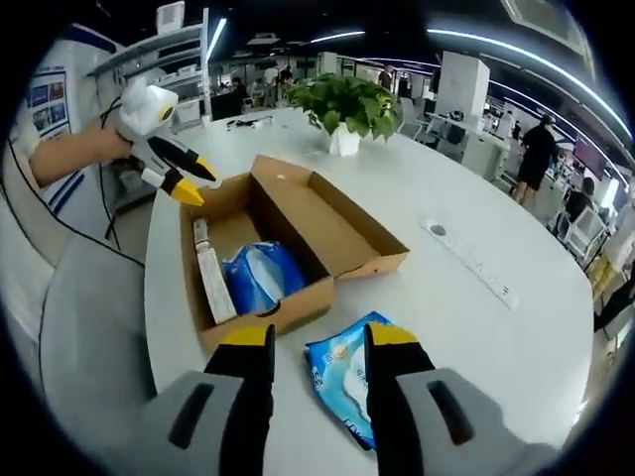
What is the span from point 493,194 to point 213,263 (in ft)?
2.984

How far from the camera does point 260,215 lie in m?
0.400

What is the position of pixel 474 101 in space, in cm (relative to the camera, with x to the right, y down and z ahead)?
(358.5, -304.7, 303.3)

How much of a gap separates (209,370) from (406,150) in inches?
38.47

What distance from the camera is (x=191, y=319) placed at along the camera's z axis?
0.251 meters

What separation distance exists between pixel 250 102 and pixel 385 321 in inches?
242.12

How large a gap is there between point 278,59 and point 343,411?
694.3cm

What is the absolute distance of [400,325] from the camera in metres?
0.261

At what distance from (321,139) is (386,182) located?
0.433 metres

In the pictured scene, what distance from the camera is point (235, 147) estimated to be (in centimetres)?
78.6

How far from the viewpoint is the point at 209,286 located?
22.7 cm

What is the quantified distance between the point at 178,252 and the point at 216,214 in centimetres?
11.5

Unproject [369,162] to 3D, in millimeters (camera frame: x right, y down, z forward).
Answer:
(176, -249, 676)

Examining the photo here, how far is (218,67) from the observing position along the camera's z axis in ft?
13.478

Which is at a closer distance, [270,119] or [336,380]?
[336,380]

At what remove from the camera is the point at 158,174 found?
19.7 centimetres

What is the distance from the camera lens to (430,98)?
398.0 cm

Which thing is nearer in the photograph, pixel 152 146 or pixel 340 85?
pixel 152 146

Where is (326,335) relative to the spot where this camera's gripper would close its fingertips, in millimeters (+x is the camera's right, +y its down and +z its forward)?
(0, 79, 125)

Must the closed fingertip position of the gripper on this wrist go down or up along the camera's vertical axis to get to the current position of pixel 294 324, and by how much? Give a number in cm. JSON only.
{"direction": "down", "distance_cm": 5.6}

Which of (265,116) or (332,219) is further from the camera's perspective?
(265,116)

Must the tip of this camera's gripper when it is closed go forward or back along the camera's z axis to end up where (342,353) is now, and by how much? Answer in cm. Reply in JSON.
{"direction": "forward", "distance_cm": 7.5}

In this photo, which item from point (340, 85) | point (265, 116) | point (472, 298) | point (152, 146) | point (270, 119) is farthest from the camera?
point (265, 116)

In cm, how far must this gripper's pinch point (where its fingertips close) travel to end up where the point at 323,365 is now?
10.5

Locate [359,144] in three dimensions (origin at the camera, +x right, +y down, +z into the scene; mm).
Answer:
(175, -383, 820)

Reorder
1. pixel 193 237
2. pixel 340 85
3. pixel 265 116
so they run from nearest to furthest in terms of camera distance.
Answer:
pixel 193 237, pixel 340 85, pixel 265 116

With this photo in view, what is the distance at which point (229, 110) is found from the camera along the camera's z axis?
2.238 m
